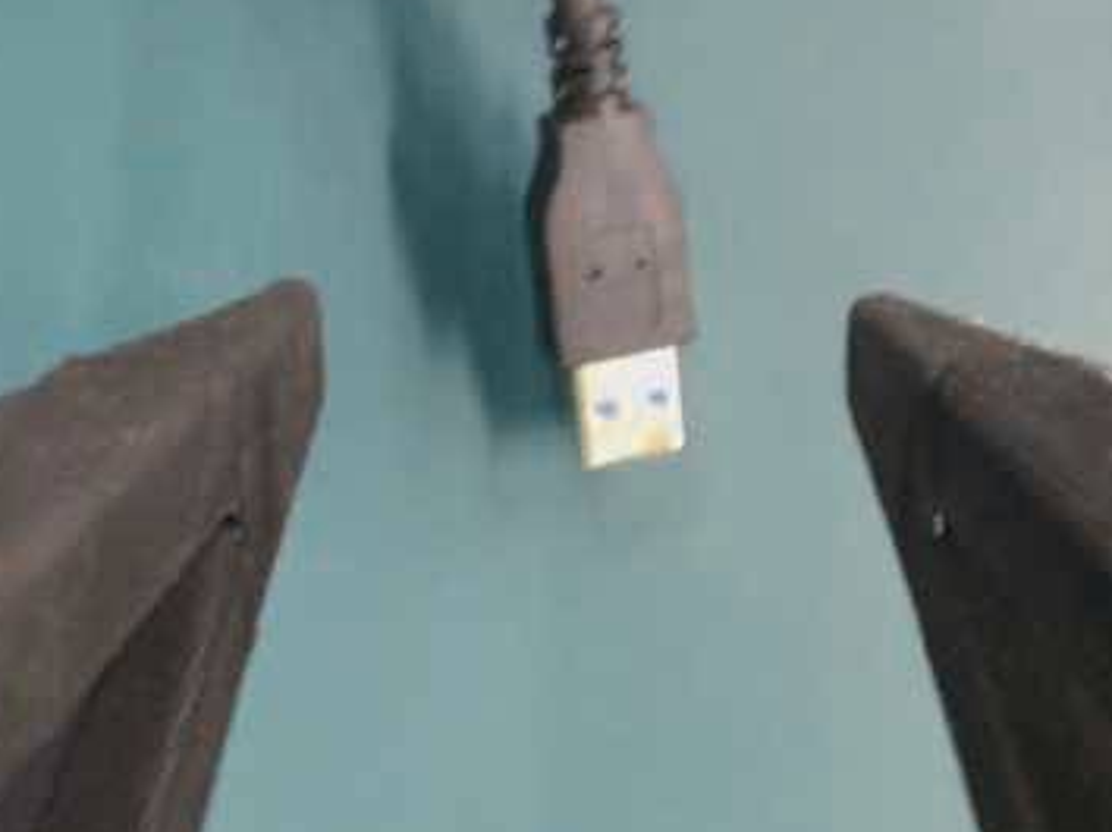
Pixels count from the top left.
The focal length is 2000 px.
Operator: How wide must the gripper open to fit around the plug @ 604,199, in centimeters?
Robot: Just about 1.6 cm.
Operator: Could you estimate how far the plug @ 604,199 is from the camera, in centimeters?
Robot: It's 21.2 cm away.
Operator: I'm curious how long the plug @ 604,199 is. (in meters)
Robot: About 0.041 m, I think.
